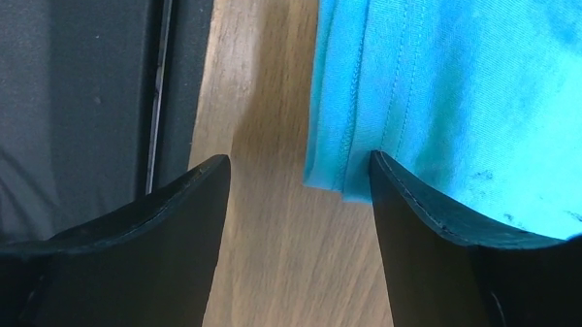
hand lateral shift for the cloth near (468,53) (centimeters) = right by 6
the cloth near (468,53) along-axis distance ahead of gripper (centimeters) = 2
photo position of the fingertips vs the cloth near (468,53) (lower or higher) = lower
